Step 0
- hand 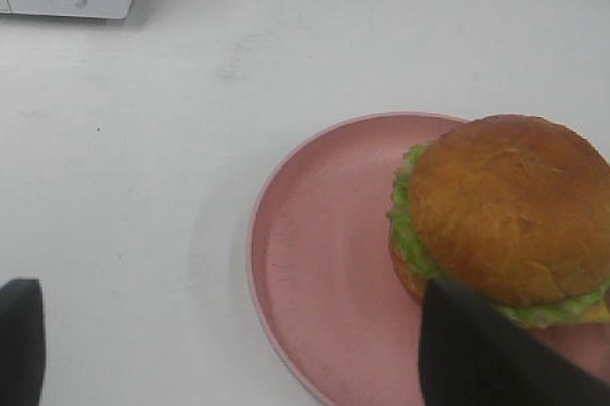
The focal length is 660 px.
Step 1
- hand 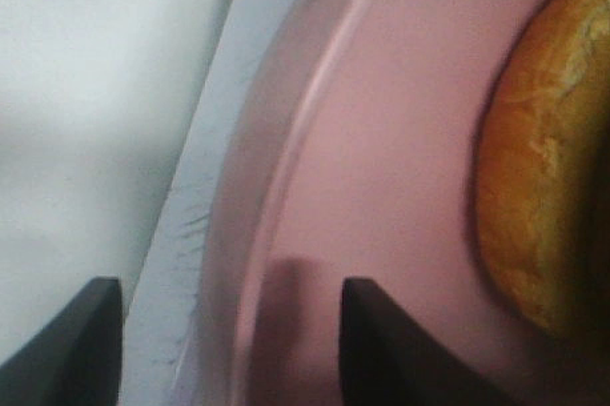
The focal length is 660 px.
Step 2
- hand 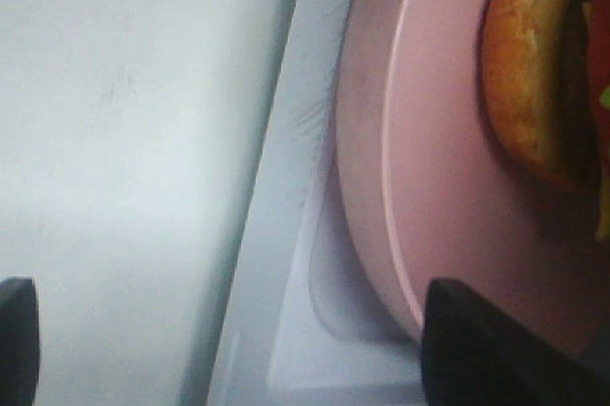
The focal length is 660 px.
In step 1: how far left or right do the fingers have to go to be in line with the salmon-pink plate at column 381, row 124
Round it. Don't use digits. Four centimetres to the right.
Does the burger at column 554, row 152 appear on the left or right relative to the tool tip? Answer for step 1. Right.
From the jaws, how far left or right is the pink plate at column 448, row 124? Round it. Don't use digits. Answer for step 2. Eight centimetres to the right.
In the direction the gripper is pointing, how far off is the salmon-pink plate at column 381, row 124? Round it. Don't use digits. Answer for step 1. Five centimetres.
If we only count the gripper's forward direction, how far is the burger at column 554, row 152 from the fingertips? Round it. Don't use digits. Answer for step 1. Five centimetres.
